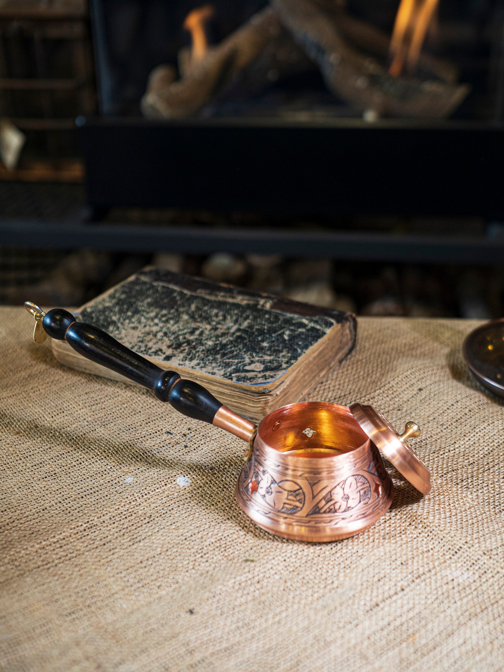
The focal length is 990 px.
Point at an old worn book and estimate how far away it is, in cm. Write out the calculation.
Location: (219, 337)
Opposite edges: (77, 315), (343, 358)
Span in pixels = √((343 - 77)² + (358 - 315)²) = 269 px
Actual span ≈ 18.3 cm
Distance from the camera = focal length × actual span / span in pixels = 990 × 18.3 / 269 = 67.3 cm
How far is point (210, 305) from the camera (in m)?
0.708
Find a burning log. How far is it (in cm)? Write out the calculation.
Location: (224, 68)
Opposite edges: (142, 108), (289, 35)
Span in pixels = √((289 - 142)² + (108 - 35)²) = 164 px
Actual span ≈ 20.9 cm
Distance from the camera = focal length × actual span / span in pixels = 990 × 20.9 / 164 = 126.2 cm
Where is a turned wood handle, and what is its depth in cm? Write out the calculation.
Location: (131, 366)
Opposite edges: (46, 316), (246, 420)
Span in pixels = √((246 - 46)² + (420 - 316)²) = 225 px
Actual span ≈ 12.6 cm
Distance from the camera = focal length × actual span / span in pixels = 990 × 12.6 / 225 = 55.4 cm
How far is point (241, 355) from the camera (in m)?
0.639
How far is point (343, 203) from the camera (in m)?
1.237
